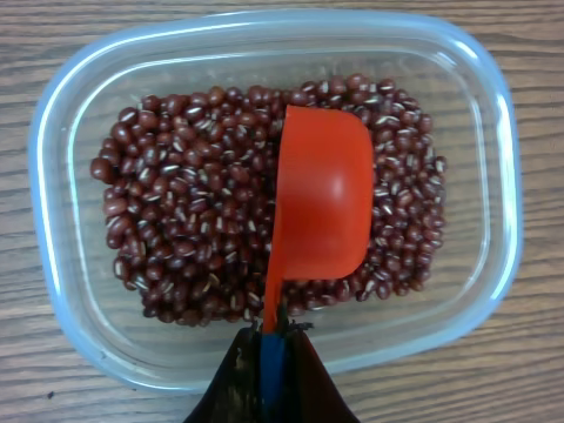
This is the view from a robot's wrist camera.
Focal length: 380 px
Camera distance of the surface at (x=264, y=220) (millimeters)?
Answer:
144 millimeters, roughly.
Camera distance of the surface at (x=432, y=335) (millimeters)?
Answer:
132 millimeters, roughly.
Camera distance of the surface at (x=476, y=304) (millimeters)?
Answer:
135 millimeters, roughly.
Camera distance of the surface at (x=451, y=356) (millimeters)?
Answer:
215 millimeters, roughly.
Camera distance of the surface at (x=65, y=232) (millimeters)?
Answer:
112 millimeters, roughly.
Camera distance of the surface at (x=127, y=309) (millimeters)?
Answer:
185 millimeters, roughly.
